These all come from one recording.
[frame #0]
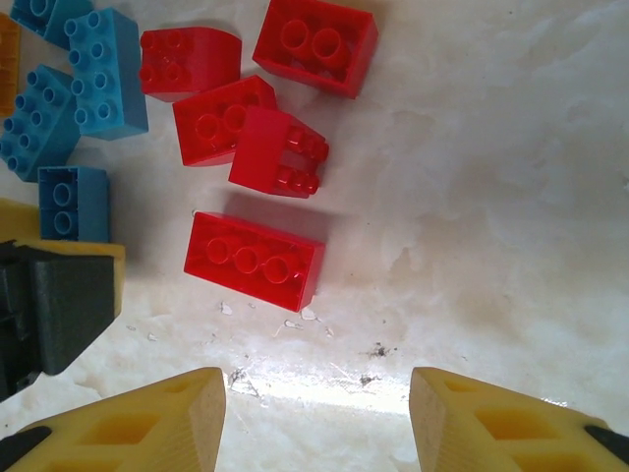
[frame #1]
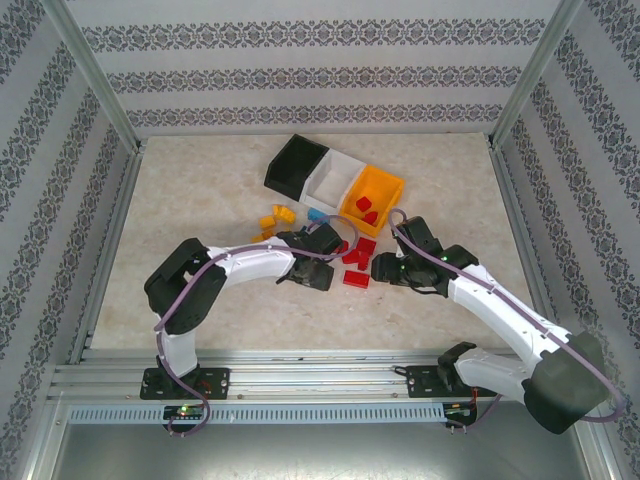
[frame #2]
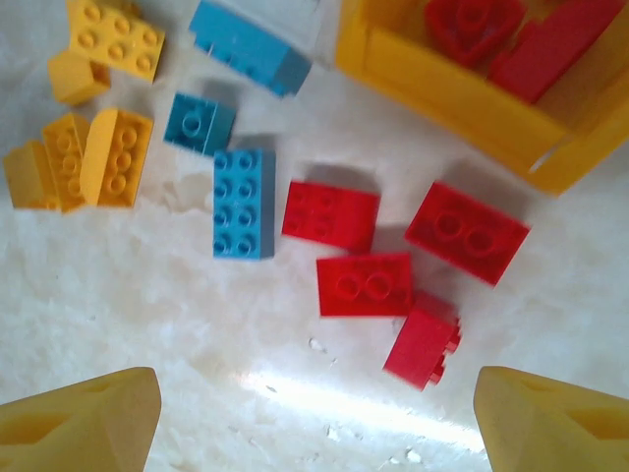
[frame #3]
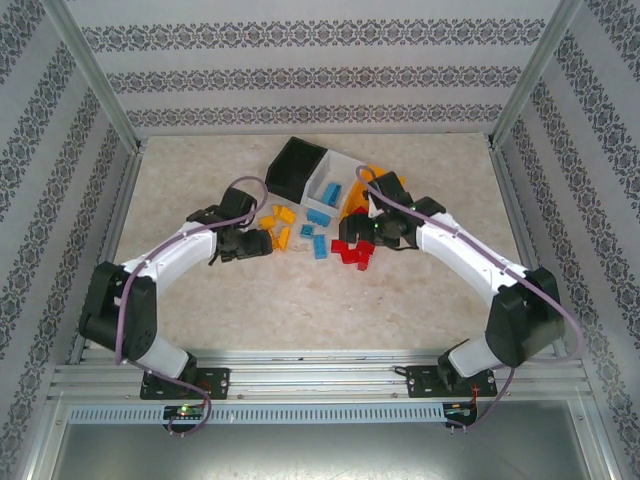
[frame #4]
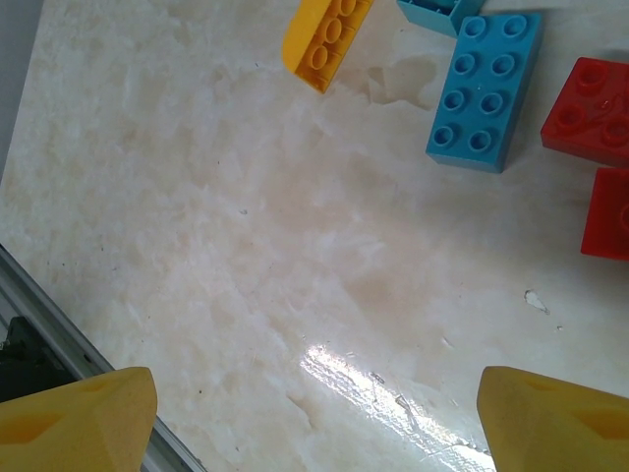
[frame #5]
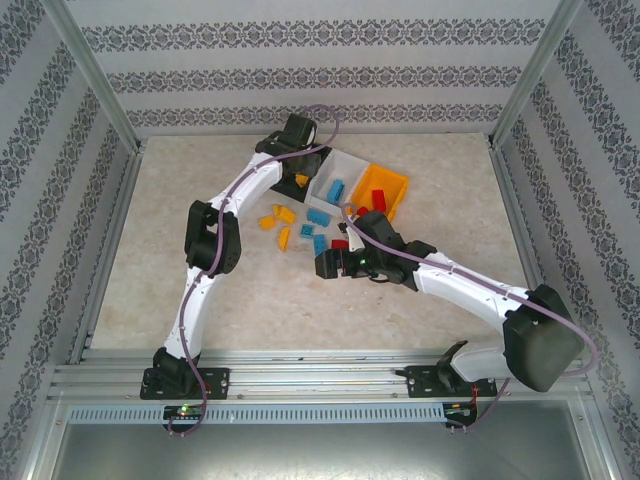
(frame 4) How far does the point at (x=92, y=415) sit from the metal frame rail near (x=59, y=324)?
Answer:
40.8 cm
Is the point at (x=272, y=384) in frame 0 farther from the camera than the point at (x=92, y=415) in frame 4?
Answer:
yes
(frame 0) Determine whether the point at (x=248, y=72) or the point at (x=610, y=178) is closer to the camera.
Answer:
the point at (x=610, y=178)
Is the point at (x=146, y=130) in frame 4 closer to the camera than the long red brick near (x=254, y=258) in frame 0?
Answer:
no
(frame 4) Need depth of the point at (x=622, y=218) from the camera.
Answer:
13.5 cm
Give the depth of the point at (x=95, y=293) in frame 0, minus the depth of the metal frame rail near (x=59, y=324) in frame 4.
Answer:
-22.3 cm
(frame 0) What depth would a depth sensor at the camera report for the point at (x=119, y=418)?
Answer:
7.0 cm
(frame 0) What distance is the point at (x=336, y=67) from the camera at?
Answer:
16.9 cm
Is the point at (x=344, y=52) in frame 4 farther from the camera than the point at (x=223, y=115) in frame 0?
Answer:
yes
